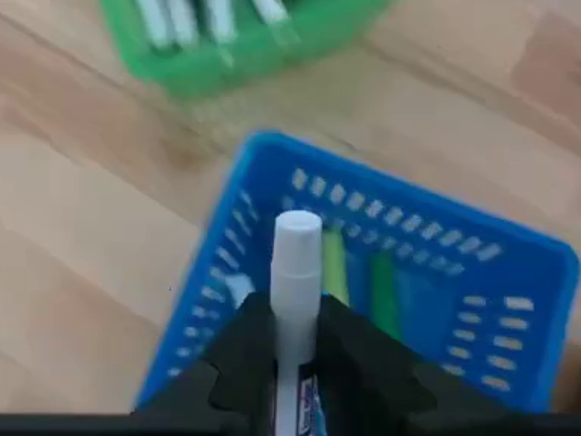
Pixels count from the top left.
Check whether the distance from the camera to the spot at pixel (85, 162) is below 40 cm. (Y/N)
Y

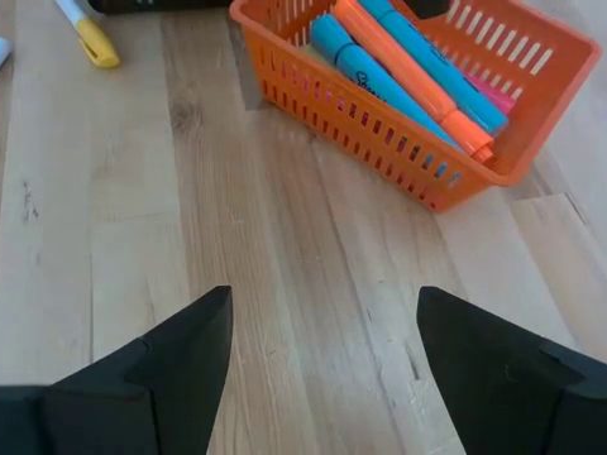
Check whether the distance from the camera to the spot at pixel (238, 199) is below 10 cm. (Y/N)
N

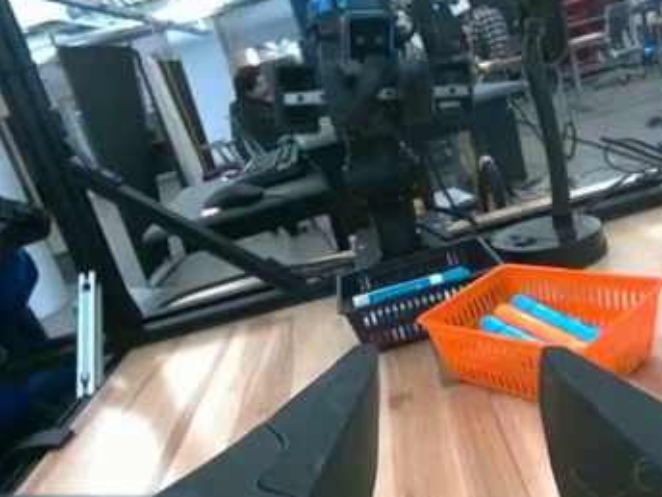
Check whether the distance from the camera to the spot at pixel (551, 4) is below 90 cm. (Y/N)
Y

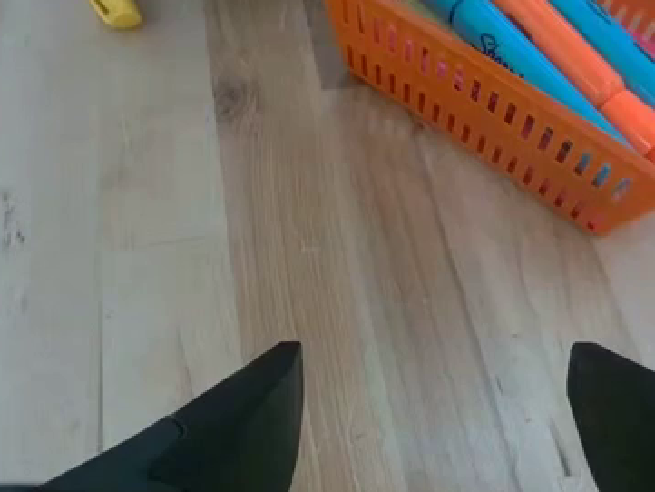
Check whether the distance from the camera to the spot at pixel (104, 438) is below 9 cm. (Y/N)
N

